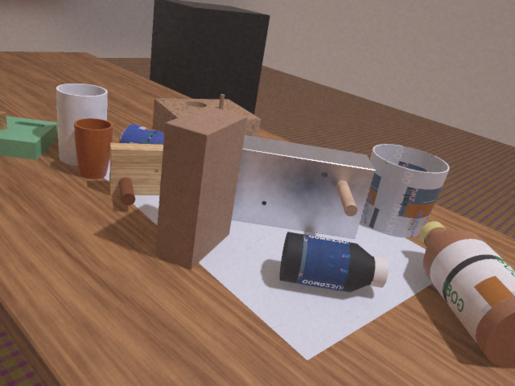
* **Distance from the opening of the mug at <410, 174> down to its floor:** 8.9 cm
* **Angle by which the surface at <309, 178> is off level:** 90°
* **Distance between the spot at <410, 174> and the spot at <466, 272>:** 15.6 cm
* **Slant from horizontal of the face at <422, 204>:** 86°
